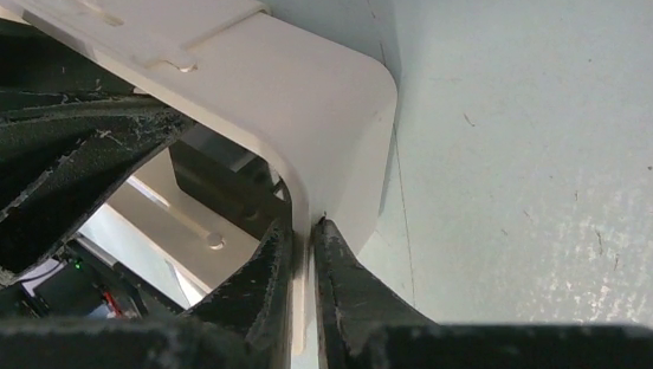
The range from the camera to the spot at pixel (373, 25) is 0.157 m.
The range from the camera to the spot at pixel (373, 52) is 0.163 m.
The range from the camera to the spot at pixel (6, 6) is 0.164 m.
